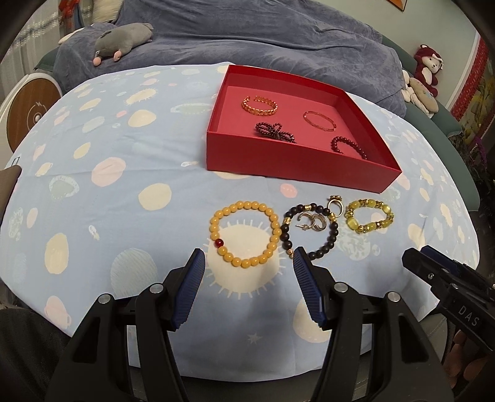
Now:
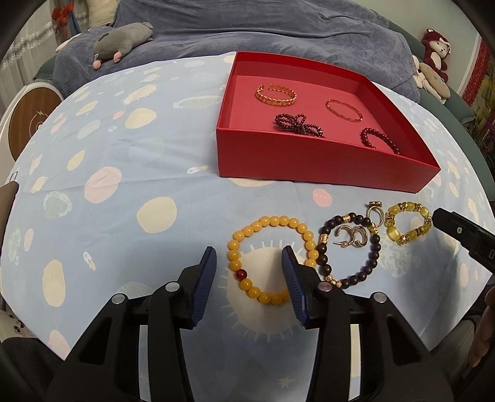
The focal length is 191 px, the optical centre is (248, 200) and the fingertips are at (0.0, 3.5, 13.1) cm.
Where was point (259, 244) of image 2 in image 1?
[234, 221]
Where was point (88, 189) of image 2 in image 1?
[95, 174]
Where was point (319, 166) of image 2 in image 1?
[286, 164]
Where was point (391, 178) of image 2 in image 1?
[351, 178]
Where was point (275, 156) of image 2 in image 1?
[251, 155]
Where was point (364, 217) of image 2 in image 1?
[325, 207]
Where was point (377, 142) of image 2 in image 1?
[346, 149]
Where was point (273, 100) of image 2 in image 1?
[256, 110]
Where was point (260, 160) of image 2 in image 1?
[239, 158]
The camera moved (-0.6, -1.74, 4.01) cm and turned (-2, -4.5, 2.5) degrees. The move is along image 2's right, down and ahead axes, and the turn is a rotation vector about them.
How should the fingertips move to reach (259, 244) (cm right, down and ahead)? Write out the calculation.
In image 1: (234, 221)
Lens distortion: small
Corrected for the turn = (234, 221) rotated by (2, 4.5, -2.5) degrees = (250, 214)
Shift in y = 214 − 244 = -30 px
Pixels from centre = 214 − 200 = 14 px
Depth = (focal length × move down − pixels from centre × move ahead) ÷ shift = (191 × (-1.74) − 14 × 4.01) ÷ (-30) = (-332.34 − 56.14) ÷ (-30) = -388.48 ÷ (-30) = 12.9 cm
Right of the camera = (x − centre x) × depth ÷ focal length = (259 − 248) × 12.9 ÷ 191 = 0.7 cm
Down from the camera = (y − centre y) × depth ÷ focal length = (244 − 200) × 12.9 ÷ 191 = 3.0 cm
From the fingertips = (right, down, depth) − fingertips = (0.7, 3.0, 12.9) − (0.0, 3.5, 13.1) = (0.7, -0.5, -0.2) cm
Between the fingers? yes
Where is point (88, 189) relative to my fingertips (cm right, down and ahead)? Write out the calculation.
In image 1: (95, 174)
Lens distortion: noticeable, but triangulation still works here
Corrected for the turn = (95, 174) rotated by (2, 4.5, -2.5) degrees = (117, 175)
Shift in x = 117 − 88 = 29 px
Pixels from centre = 117 − 248 = -131 px
Depth = (focal length × move right − pixels from centre × move ahead) ÷ shift = (191 × (-0.6) − (-131) × 4.01) ÷ 29 = (-114.6 − (-525.31)) ÷ 29 = 410.71 ÷ 29 = 14.2 cm
Right of the camera ≈ -16.0 cm
Down from the camera ≈ -1.2 cm
From the fingertips = (right, down, depth) − fingertips = (-16.0, -1.2, 14.2) − (0.0, 3.5, 13.1) = (-16.0, -4.7, 1.1) cm
Between the fingers? no
